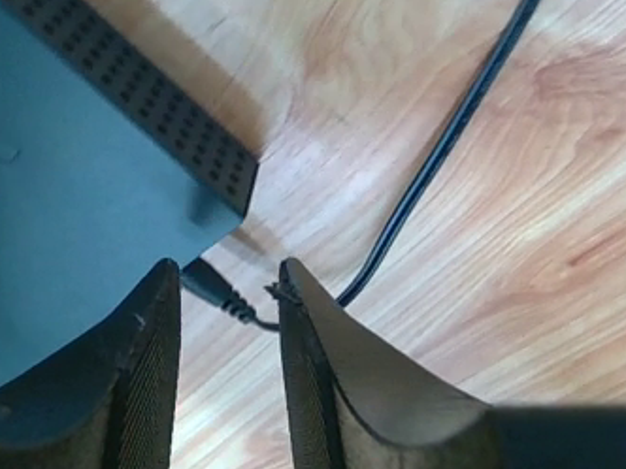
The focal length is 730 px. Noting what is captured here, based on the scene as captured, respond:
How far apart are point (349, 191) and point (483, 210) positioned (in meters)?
0.032

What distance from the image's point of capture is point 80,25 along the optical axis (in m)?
0.145

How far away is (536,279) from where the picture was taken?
0.622 feet

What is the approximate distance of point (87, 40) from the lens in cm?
14.4

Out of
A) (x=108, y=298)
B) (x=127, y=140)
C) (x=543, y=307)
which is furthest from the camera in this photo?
(x=543, y=307)

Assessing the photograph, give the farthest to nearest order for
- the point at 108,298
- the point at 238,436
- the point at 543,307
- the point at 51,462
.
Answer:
1. the point at 238,436
2. the point at 543,307
3. the point at 108,298
4. the point at 51,462

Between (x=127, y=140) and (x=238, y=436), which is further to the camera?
(x=238, y=436)

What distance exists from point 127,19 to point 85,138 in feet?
0.098

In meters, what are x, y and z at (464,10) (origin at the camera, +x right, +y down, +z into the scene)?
(0.031, -0.046, 0.150)

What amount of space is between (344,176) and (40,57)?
7.5 centimetres

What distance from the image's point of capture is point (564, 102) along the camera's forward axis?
161 mm

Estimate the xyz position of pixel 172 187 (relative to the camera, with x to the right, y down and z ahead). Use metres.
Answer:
(-0.029, -0.010, 0.151)

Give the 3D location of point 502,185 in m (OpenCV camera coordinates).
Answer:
(0.043, -0.012, 0.174)

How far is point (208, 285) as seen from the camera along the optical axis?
17.8 centimetres

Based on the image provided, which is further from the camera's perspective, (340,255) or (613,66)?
(340,255)

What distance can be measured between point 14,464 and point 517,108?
0.463 ft

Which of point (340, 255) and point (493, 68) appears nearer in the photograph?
point (493, 68)

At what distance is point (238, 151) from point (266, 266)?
3.8 centimetres

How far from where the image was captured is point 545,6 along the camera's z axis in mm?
148

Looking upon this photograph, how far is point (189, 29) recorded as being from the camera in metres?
0.155

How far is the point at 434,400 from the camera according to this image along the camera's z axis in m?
0.084

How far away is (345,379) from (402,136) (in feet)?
0.291

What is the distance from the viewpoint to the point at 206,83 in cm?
16.3
